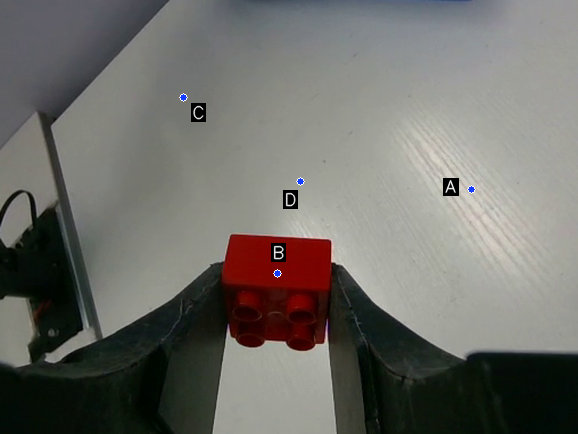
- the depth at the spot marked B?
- 13.1 centimeters
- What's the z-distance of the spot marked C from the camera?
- 57.5 centimeters
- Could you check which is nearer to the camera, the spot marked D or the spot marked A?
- the spot marked A
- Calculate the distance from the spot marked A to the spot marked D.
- 16.4 centimeters
